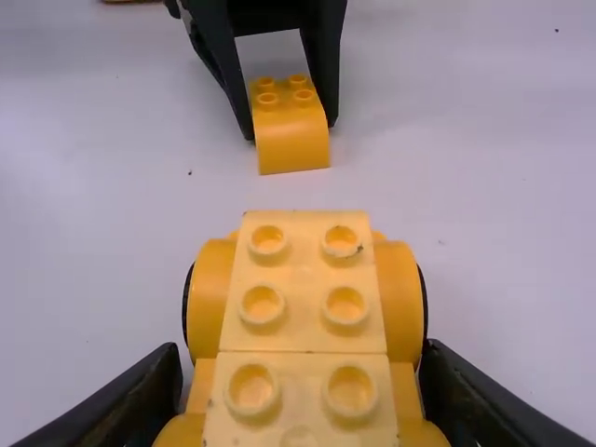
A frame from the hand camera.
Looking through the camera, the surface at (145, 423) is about 3.0 inches away.
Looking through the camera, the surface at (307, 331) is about 2.8 inches away.
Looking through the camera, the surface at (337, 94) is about 6.8 inches away.
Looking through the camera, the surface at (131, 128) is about 7.5 inches away.
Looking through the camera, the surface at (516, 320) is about 4.5 inches away.
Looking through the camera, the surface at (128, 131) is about 7.5 inches away.
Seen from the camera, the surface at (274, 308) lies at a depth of 2.9 inches.
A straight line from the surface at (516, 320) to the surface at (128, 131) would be 7.5 inches long.
